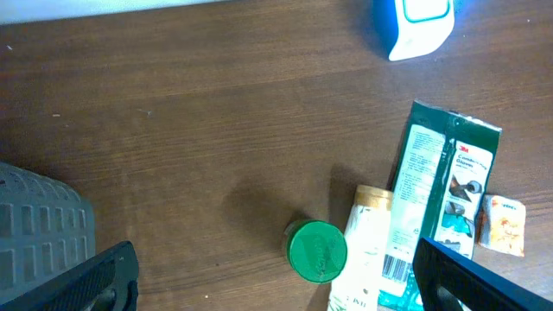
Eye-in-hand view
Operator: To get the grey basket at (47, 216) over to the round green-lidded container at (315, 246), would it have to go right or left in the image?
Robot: right
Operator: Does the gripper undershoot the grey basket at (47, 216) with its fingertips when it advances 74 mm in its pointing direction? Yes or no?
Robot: yes
